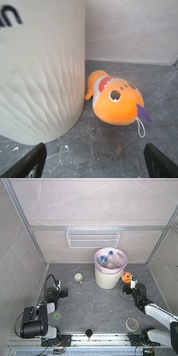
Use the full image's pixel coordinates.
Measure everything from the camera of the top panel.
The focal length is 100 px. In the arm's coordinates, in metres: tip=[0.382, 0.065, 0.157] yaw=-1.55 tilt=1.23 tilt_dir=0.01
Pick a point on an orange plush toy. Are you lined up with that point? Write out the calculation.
Orange plush toy: pixel (117, 105)
Where the gripper would land if lowered straight down: (92, 171)
Offset right in the image ~ 0.045 m
Offset up in the image ~ 0.085 m
Image right, in the arm's axes = (cos(yaw), sin(yaw)) = (cos(-1.55), sin(-1.55)) = (0.021, -1.000)
Image up, in the arm's axes = (-sin(yaw), cos(yaw)) = (1.000, 0.021)
Move = offset right * image right + offset up * image up = 0.045 * (0.021, -1.000) + 0.085 * (1.000, 0.021) = (0.086, -0.043) m
Target = tip + move = (0.382, 0.065) + (0.086, -0.043) = (0.468, 0.022) m
Length of the move = sqrt(0.086**2 + (-0.043)**2) = 0.096 m
Lined up (within 0.02 m)? 0.096 >= 0.02, so no
